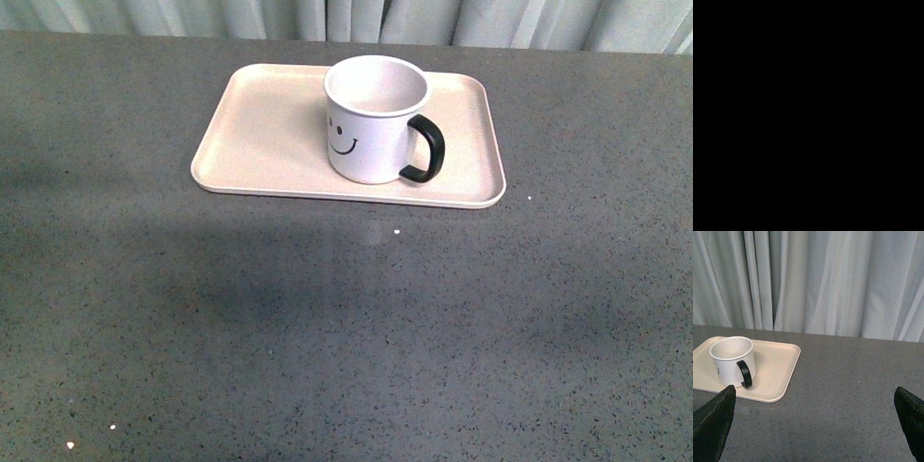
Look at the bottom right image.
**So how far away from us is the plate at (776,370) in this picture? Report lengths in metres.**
0.486 metres

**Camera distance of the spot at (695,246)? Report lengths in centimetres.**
56.4 centimetres

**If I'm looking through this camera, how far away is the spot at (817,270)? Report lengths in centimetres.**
52.9 centimetres

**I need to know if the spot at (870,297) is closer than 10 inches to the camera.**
no

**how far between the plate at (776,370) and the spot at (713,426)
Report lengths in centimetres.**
41.4 centimetres

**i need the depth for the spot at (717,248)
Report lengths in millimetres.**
566 millimetres

